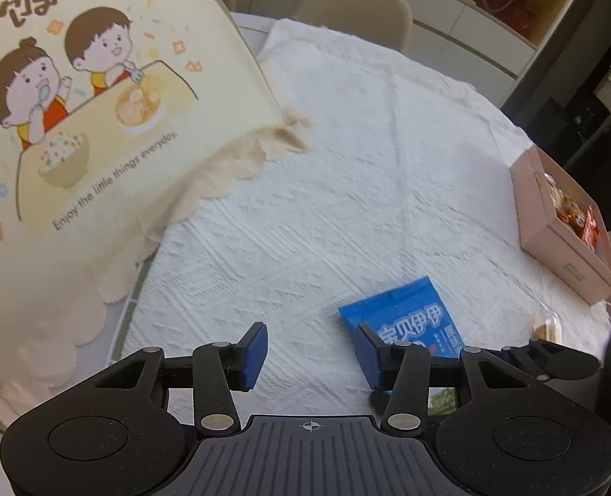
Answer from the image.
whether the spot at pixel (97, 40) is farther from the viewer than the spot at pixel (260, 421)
yes
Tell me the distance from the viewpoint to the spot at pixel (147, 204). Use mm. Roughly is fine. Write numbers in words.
two hundred nineteen millimetres
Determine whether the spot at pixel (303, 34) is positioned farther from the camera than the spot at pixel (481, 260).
yes
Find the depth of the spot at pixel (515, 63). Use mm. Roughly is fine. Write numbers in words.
one thousand seventeen millimetres
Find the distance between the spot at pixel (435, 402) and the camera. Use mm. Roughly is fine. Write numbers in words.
one hundred ninety-six millimetres
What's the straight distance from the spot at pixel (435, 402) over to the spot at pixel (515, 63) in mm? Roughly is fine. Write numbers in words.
one thousand five hundred twenty-nine millimetres
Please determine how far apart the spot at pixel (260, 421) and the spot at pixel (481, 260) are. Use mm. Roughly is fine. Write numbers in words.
three hundred twenty-two millimetres
